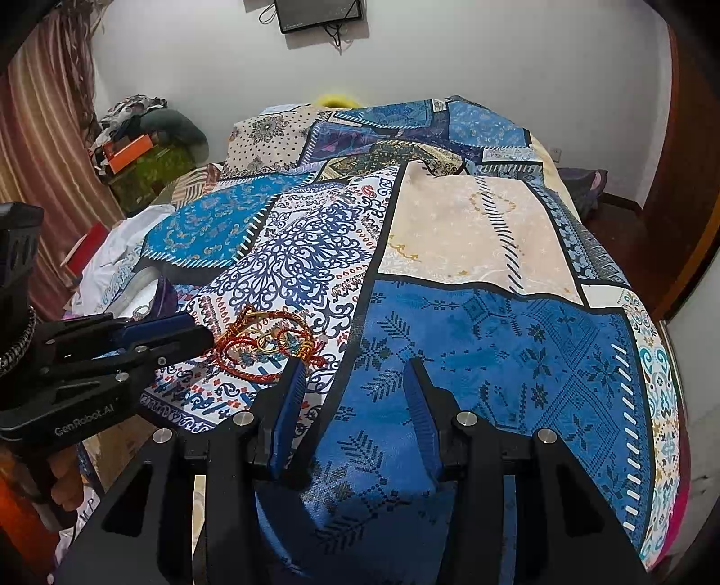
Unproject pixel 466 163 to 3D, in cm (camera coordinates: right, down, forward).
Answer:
(18.5, -21.5, 37.9)

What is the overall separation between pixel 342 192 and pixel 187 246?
230 millimetres

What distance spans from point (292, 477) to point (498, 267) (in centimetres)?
18.1

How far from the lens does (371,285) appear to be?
6.98 inches

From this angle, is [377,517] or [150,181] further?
[150,181]

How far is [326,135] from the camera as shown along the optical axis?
58.5 centimetres

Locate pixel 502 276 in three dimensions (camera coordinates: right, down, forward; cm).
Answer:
(10.6, -1.5, 17.4)

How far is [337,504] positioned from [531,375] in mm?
110

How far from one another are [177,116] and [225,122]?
0.314 m

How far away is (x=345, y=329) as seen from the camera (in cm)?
15.9

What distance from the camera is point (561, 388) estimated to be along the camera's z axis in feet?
0.375

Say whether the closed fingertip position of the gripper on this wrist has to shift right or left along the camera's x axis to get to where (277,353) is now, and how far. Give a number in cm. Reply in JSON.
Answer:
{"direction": "left", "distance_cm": 4.3}

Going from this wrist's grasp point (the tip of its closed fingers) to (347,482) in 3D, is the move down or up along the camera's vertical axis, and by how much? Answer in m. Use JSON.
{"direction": "down", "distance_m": 0.030}

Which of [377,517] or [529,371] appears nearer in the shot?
[377,517]

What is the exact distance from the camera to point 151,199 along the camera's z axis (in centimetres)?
125.8

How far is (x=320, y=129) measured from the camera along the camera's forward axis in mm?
584

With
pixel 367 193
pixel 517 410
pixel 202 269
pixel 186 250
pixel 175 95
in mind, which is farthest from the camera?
pixel 175 95

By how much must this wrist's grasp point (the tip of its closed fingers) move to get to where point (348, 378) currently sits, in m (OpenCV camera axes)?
(-0.003, 0.004, 0.006)

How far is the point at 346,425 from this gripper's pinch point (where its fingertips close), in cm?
2.7

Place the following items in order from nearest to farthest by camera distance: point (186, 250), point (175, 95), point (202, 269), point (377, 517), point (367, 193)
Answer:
point (377, 517), point (367, 193), point (202, 269), point (186, 250), point (175, 95)

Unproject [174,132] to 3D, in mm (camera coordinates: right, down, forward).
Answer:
(-1057, -995, 1199)

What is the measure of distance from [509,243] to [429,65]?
52.97 inches

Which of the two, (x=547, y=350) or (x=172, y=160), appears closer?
(x=547, y=350)

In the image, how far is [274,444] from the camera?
68mm

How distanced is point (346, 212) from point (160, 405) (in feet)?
0.667

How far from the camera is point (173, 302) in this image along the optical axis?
0.245m

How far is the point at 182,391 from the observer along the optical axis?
13.7 cm
